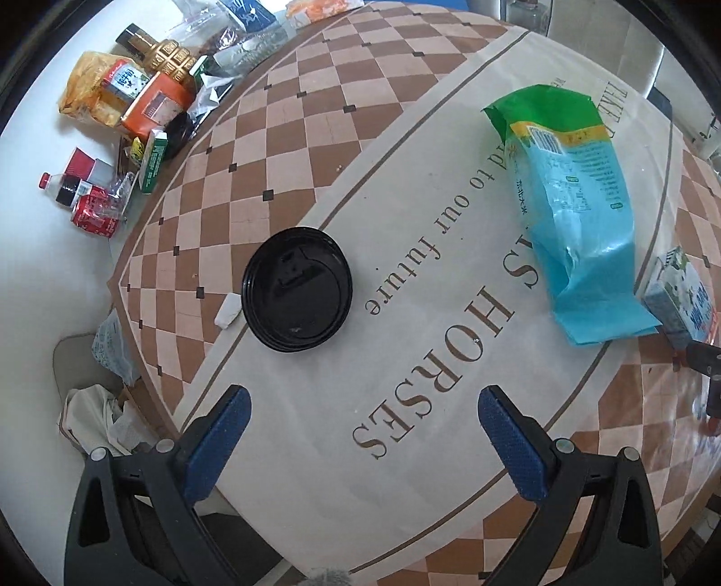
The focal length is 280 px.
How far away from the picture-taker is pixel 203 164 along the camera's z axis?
0.29 m

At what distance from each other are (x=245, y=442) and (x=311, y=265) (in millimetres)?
166

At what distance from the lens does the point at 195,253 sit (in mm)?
260

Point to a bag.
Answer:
[99, 415]

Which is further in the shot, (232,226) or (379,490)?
(232,226)

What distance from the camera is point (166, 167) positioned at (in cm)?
32.2

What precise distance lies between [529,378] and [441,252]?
0.350 feet

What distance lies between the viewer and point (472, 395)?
0.17 meters

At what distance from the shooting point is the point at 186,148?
0.31 m

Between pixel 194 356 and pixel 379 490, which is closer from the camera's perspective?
pixel 379 490

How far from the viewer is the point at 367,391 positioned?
0.613 feet

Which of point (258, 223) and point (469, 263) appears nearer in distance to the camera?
point (469, 263)

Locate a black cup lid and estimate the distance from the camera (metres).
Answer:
[296, 289], 0.210 metres

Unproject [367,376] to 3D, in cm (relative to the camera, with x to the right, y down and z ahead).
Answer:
(0.4, 4.9, 18.8)

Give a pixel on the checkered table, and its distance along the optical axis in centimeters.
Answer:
(316, 135), 23.5 centimeters

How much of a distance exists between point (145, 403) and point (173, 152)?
56.1 centimetres

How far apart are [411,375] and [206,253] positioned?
23.3 cm

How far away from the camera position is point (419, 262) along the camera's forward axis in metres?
0.19

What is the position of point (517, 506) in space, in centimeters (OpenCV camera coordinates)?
(11.5, 14.9, 14.0)

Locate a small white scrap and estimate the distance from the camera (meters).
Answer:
(226, 311), 0.232 meters

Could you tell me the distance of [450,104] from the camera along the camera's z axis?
198mm
